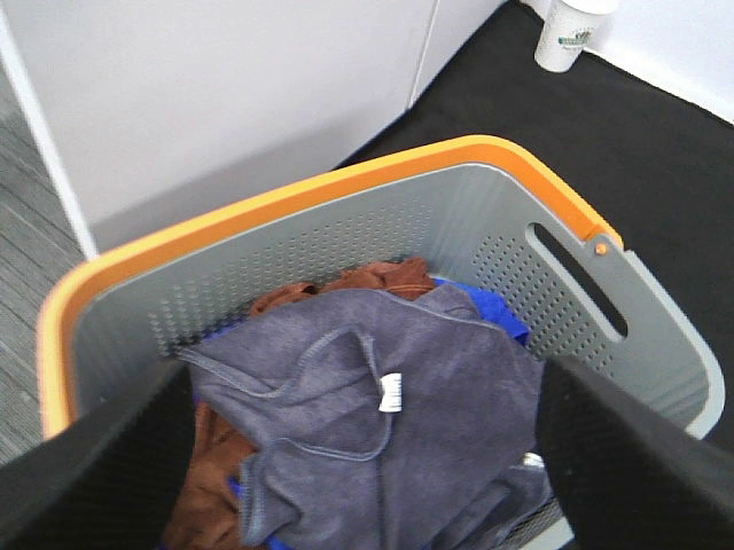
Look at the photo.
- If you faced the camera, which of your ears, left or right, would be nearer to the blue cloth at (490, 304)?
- Left
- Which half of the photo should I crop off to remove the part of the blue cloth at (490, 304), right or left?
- Right
